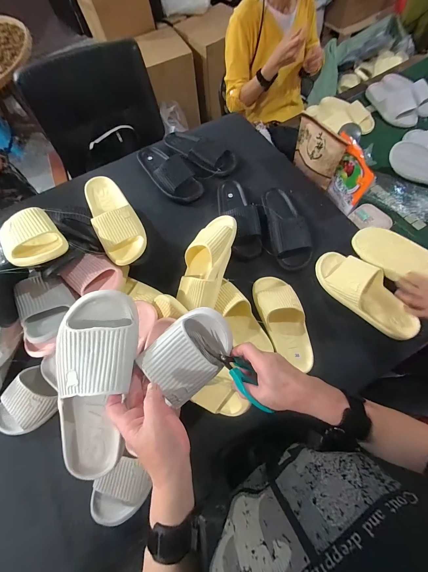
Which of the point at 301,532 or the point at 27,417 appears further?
the point at 27,417

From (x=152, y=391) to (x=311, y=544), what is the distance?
0.700 feet

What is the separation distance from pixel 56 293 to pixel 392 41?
6.570 ft

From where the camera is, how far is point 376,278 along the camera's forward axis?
23.17 inches

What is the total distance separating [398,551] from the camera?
0.337m

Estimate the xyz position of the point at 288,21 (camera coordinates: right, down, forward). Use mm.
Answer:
(288, -1025, 938)

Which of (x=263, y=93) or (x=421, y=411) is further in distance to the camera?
(x=263, y=93)

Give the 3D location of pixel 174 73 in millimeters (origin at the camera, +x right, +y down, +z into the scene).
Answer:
(-271, -1465, 1669)

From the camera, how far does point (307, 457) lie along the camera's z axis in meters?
0.294

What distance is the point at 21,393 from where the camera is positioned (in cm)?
51.1

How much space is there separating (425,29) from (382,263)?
2011 mm

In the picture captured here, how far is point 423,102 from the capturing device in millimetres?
1032

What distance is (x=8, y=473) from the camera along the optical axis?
525 millimetres

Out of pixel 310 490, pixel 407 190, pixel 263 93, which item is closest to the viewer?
pixel 310 490

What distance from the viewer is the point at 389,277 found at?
23.34 inches

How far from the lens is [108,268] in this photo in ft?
1.800

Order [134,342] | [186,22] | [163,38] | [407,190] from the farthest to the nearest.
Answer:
[186,22]
[163,38]
[407,190]
[134,342]

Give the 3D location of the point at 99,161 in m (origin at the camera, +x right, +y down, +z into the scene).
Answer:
(-0.531, -0.578, 1.119)

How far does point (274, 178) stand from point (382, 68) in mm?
1161

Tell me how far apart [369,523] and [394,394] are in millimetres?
781

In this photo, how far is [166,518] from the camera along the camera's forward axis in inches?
10.77

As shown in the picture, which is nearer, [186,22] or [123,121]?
[123,121]

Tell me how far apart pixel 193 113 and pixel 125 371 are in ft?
7.145
